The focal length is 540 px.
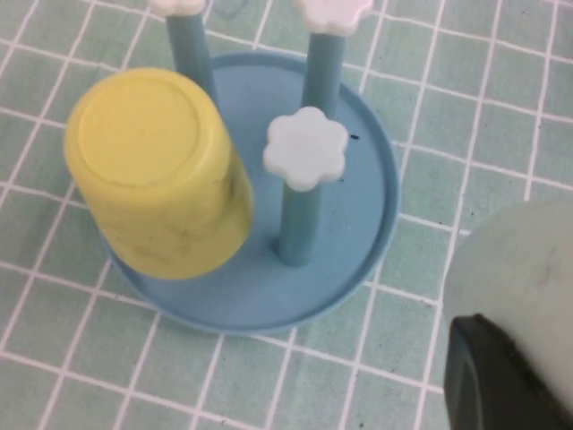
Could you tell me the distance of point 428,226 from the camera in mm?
328

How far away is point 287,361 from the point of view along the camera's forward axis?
0.302 meters

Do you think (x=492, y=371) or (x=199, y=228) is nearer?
(x=492, y=371)

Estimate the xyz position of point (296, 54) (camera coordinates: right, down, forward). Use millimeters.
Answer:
(6, -111, 364)

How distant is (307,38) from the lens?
367 mm

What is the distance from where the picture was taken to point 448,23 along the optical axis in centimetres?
37.2

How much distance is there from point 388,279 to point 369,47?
0.519 ft

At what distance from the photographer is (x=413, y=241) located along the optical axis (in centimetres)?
32.5

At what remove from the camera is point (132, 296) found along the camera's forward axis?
1.021ft

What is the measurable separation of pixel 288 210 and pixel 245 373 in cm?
10.4

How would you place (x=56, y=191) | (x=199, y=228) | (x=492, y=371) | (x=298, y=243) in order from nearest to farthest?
1. (x=492, y=371)
2. (x=199, y=228)
3. (x=298, y=243)
4. (x=56, y=191)

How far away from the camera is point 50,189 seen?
13.00 inches

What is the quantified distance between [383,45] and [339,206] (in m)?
0.120

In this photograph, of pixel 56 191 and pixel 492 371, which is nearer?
pixel 492 371

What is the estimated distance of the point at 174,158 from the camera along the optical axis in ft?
0.633

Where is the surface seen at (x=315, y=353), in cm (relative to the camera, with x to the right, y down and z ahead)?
(1.5, 7.3, 30.3)

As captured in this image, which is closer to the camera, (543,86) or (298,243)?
(298,243)

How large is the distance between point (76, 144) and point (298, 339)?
0.166 m

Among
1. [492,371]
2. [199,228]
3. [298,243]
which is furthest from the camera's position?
[298,243]

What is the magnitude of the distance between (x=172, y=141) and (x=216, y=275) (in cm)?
13.4

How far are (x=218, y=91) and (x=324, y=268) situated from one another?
13.3 cm

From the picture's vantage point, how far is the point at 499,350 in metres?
0.096

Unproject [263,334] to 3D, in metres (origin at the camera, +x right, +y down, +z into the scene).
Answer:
(-0.014, 0.063, 0.303)
